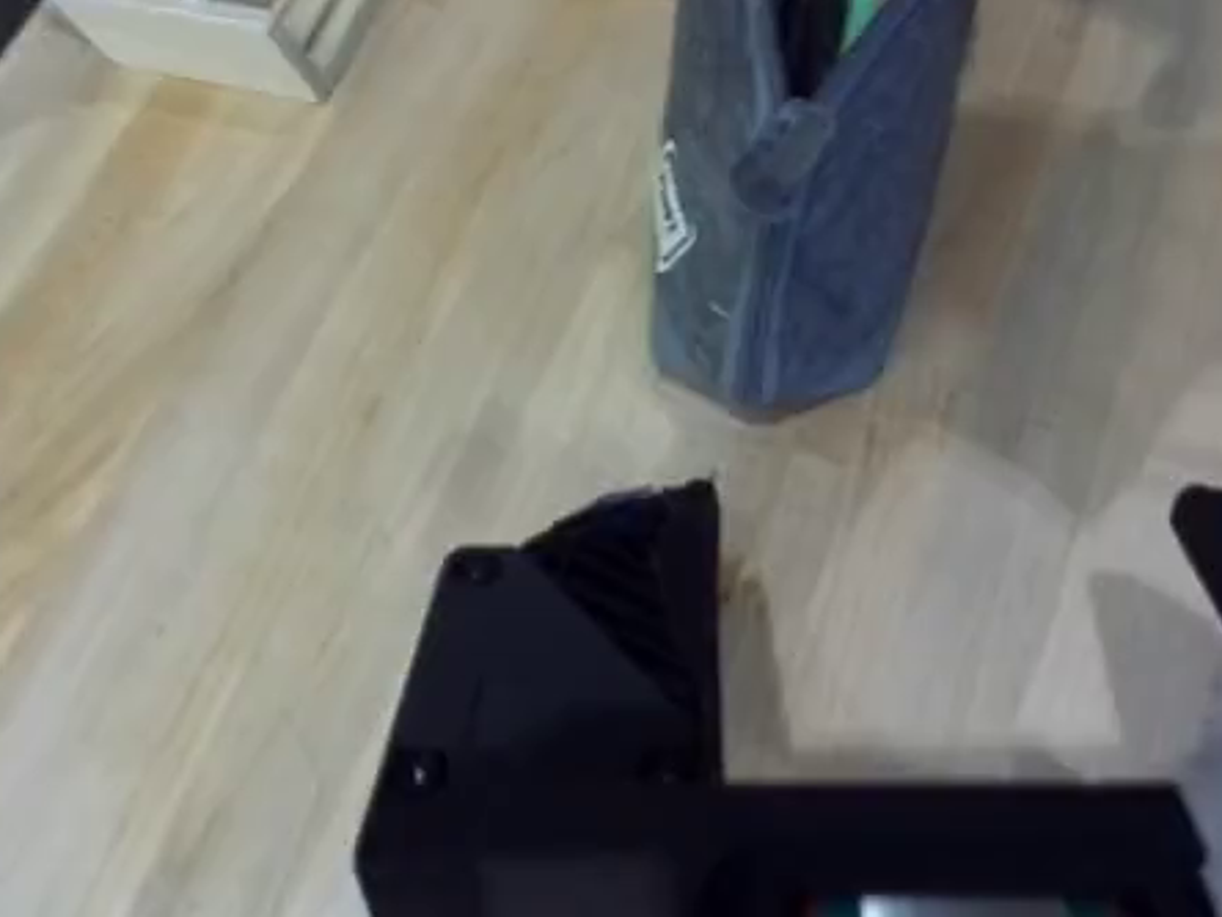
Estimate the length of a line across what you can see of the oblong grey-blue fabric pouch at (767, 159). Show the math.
True span ≈ 8.7 cm
Edge pixels: (661, 148), (937, 179)
Apparent span = √((937 − 661)² + (179 − 148)²) = 278 px
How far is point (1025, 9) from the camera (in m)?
0.374
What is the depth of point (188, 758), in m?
0.318
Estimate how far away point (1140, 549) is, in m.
0.296
